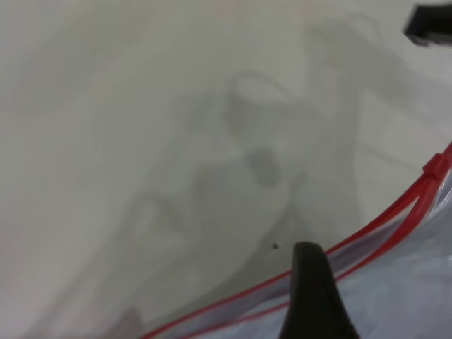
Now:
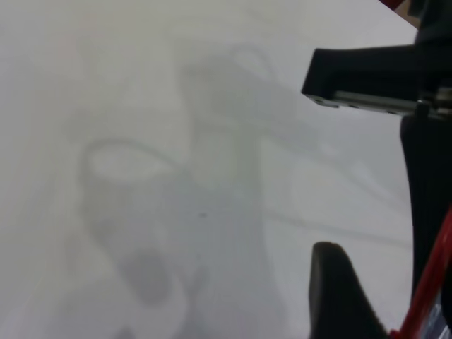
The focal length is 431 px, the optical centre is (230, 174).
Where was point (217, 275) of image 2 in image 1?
[318, 183]
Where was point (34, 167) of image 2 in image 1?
[202, 87]
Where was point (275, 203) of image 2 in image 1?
[370, 142]
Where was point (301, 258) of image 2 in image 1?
[385, 187]
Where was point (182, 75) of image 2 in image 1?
[310, 35]
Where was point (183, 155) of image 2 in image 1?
[303, 95]
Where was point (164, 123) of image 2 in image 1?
[292, 70]
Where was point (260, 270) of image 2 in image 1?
[351, 187]
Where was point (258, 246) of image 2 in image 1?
[352, 171]
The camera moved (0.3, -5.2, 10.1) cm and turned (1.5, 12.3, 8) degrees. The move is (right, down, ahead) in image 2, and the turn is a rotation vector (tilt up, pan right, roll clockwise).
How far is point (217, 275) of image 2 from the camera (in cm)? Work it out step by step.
In image 1: (318, 183)
Lens distortion: small
Without the rotation = (318, 183) rotated by (-1.5, -12.3, -8) degrees = (226, 188)
Shift in y = 188 − 275 = -87 px
Pixels from centre = 188 − 174 = 14 px
Depth = (focal length × move down − pixels from centre × move ahead) / shift = (431 × (-5.2) − 14 × 10.1) / (-87) = (-2241.2 − 141.4) / (-87) = -2382.6 / (-87) = 27.4 cm
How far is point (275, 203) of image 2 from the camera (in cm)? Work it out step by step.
In image 1: (370, 142)
Lens distortion: small
Without the rotation = (370, 142) rotated by (-1.5, -12.3, -8) degrees = (268, 142)
Shift in y = 142 − 203 = -61 px
Pixels from centre = 142 − 174 = -32 px
Depth = (focal length × move down − pixels from centre × move ahead) / shift = (431 × (-5.2) − (-32) × 10.1) / (-61) = (-2241.2 − (-323.2)) / (-61) = -1918 / (-61) = 31.4 cm
